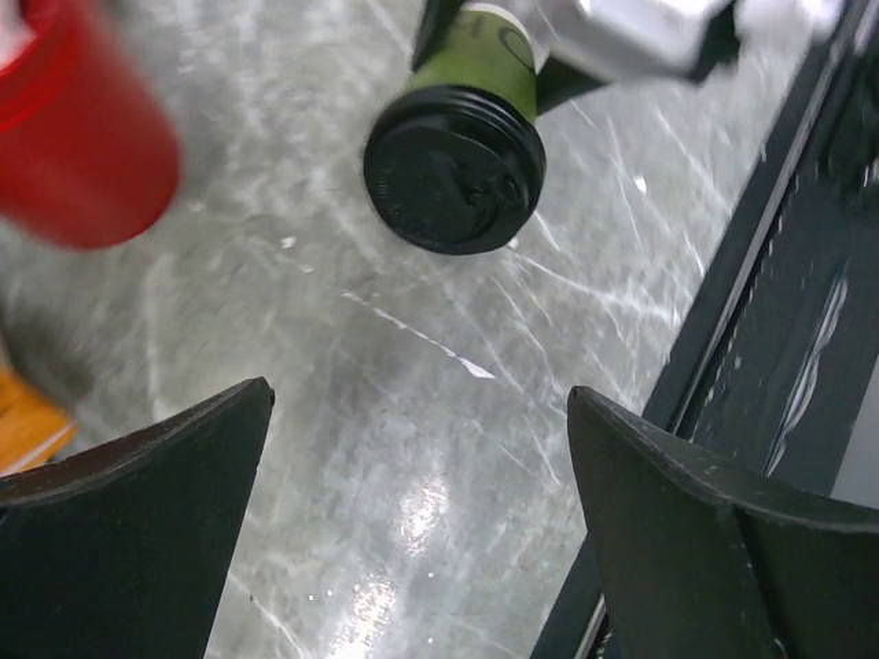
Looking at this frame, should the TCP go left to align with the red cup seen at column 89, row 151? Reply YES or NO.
YES.
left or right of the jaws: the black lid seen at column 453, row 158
Right.
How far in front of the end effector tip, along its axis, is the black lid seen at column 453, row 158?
12.3cm.
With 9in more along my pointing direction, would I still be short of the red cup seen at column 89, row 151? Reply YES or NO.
NO.
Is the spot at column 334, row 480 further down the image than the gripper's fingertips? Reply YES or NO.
YES.
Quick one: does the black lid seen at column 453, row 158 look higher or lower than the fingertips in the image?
Higher.
